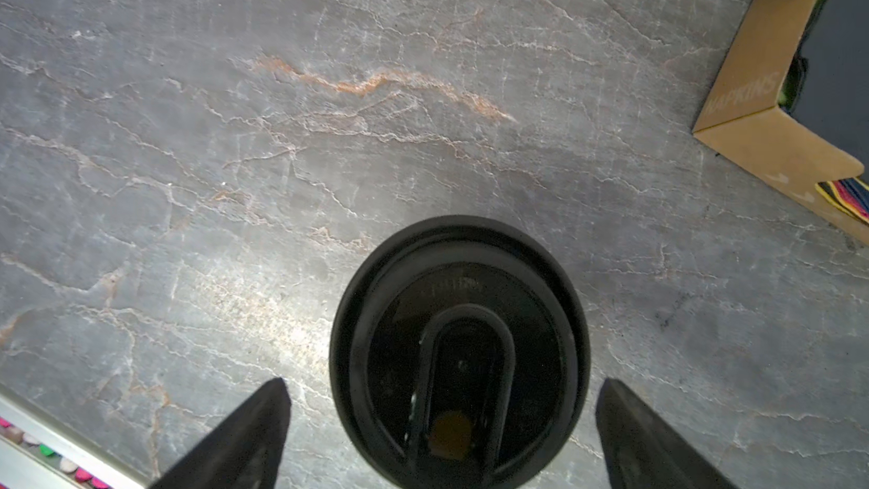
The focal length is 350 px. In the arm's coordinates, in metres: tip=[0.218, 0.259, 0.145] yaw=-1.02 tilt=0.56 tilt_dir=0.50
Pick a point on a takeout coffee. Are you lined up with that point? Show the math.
Takeout coffee: pixel (459, 358)
Spot straight below the gripper: (436, 380)
Gap right in the picture ≈ 0.008 m
Gap up in the picture ≈ 0.005 m
Picture right, in the arm's axes = (cos(yaw), sin(yaw)) = (cos(-1.02), sin(-1.02)) = (0.523, -0.852)
Picture up, in the arm's axes = (-sin(yaw), cos(yaw)) = (0.852, 0.523)
Move = gap right * picture right + gap up * picture up = 0.008 * (0.523, -0.852) + 0.005 * (0.852, 0.523) = (0.008, -0.004) m
Goal = tip + move = (0.218, 0.259) + (0.008, -0.004) = (0.226, 0.255) m
Length of the move = sqrt(0.008^2 + (-0.004)^2) = 0.009 m
Lined up (within 0.02 m)? 0.009 < 0.02, so yes
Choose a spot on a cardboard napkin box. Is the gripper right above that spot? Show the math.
Cardboard napkin box: pixel (744, 96)
Spot straight below the gripper: (436, 380)
Gap right in the picture ≈ 0.184 m
Gap up in the picture ≈ 0.116 m
Picture right, in the arm's axes = (cos(yaw), sin(yaw)) = (cos(-1.02), sin(-1.02)) = (0.523, -0.852)
Picture up, in the arm's axes = (-sin(yaw), cos(yaw)) = (0.852, 0.523)
Move = gap right * picture right + gap up * picture up = 0.184 * (0.523, -0.852) + 0.116 * (0.852, 0.523) = (0.195, -0.096) m
Goal = tip + move = (0.218, 0.259) + (0.195, -0.096) = (0.413, 0.163) m
Length of the move = sqrt(0.195^2 + (-0.096)^2) = 0.217 m
Lined up (within 0.02 m)? 0.217 >= 0.02, so no
